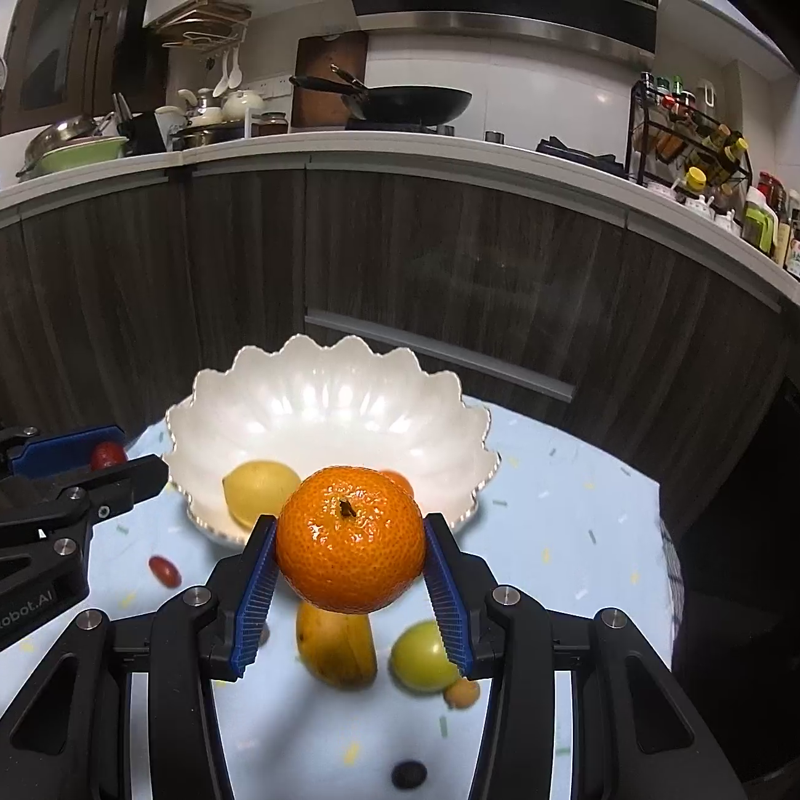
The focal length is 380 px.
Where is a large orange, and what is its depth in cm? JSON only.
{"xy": [349, 532], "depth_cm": 9.6}
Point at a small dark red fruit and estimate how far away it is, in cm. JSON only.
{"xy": [106, 454], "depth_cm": 14.0}
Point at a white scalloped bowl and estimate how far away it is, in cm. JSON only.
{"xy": [308, 407], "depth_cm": 41.6}
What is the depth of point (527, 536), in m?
0.303
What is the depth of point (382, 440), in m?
0.393
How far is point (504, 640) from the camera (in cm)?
6.5
